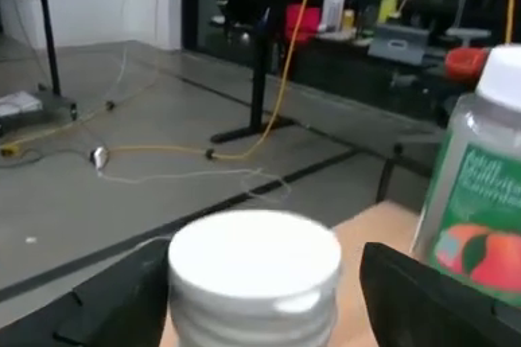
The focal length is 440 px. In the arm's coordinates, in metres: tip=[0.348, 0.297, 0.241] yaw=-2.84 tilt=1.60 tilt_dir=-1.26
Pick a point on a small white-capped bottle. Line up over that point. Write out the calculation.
Small white-capped bottle: at (252, 293)
Where the gripper would land: (268, 263)
Gap right in the image ≈ -0.006 m
Gap up in the image ≈ -0.024 m
Image right, in the arm's axes = (cos(yaw), sin(yaw)) = (cos(-2.84), sin(-2.84)) = (-0.955, -0.297)
Image up, in the arm's axes = (-sin(yaw), cos(yaw)) = (0.297, -0.955)
Move = gap right * image right + gap up * image up = -0.006 * (-0.955, -0.297) + (-0.024) * (0.297, -0.955) = (-0.001, 0.025) m
Goal = tip + move = (0.348, 0.297) + (-0.001, 0.025) = (0.347, 0.322) m
Length of the move = sqrt((-0.001)^2 + 0.025^2) = 0.025 m
Already lined up (within 0.02 m)? 0.025 >= 0.02, so no
